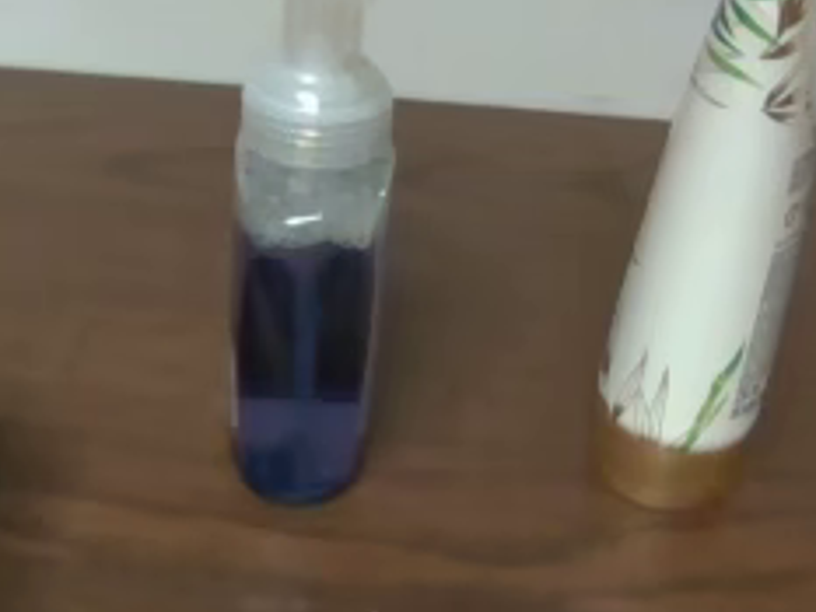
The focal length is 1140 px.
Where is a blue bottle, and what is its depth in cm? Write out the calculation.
Pixel: (316, 96)
Endpoints: (240, 212), (383, 218)
Size in the image = √((383 − 240)² + (218 − 212)²) = 143 px
True size ≈ 4.0 cm
Distance = focal length × true size ÷ size in the image = 1140 × 4.0 ÷ 143 = 31.9 cm
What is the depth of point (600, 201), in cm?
53.1
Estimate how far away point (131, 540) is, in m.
0.337
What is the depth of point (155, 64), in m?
0.620
